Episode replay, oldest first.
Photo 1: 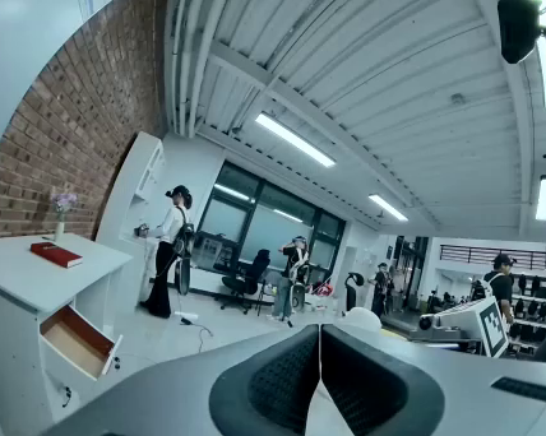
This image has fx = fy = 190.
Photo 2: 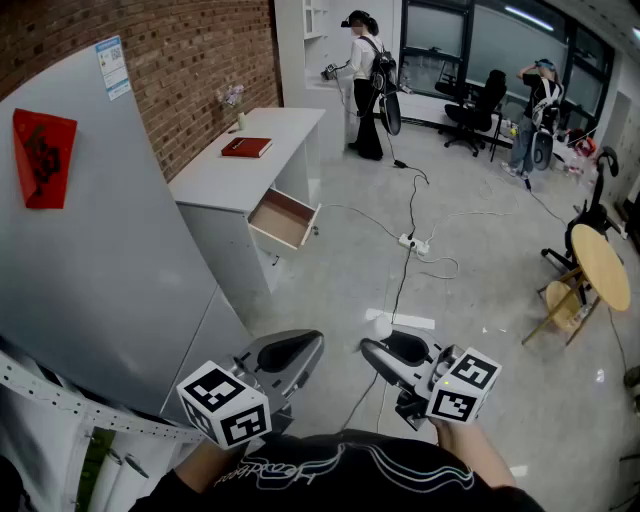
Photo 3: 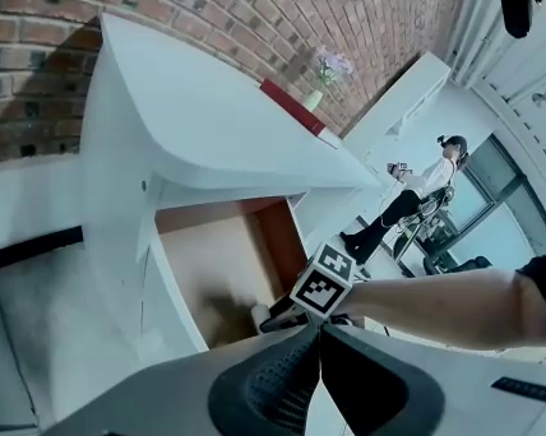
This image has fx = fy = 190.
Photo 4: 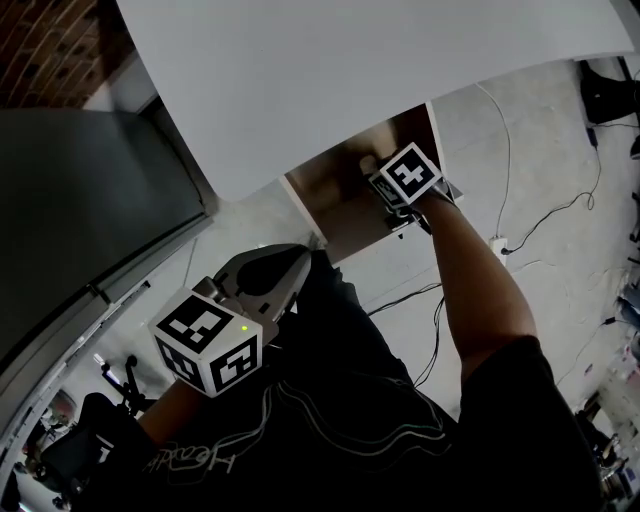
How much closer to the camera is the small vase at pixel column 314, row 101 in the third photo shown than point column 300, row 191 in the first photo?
3.79 m

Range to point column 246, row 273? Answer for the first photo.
approx. 3.78 m

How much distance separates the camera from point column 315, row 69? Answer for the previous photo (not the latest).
approx. 0.89 m

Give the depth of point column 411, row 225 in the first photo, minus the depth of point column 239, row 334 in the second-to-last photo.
3.71 m

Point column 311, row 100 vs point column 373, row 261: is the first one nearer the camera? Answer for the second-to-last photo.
yes

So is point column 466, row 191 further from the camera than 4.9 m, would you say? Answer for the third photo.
no

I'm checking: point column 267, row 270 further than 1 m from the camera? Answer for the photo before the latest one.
no

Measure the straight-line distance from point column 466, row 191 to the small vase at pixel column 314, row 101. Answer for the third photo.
approx. 3.28 m

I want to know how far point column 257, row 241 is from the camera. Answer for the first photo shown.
approx. 4.50 m

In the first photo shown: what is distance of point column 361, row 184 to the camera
approx. 3.78 m

